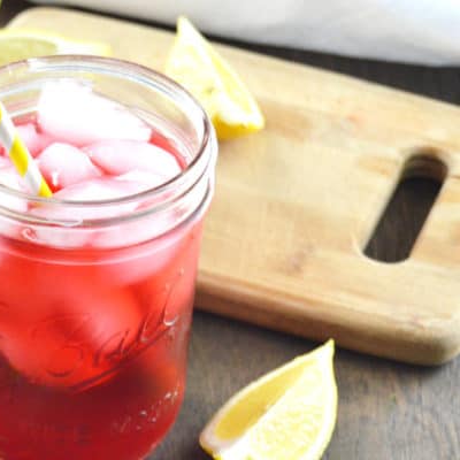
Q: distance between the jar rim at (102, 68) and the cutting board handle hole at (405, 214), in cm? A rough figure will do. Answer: Approx. 18 cm
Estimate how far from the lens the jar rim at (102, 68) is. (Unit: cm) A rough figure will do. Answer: Approx. 64 cm
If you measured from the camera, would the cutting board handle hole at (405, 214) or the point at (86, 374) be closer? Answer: The point at (86, 374)
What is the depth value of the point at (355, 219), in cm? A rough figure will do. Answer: Approx. 73 cm
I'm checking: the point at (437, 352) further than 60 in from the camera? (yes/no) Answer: No
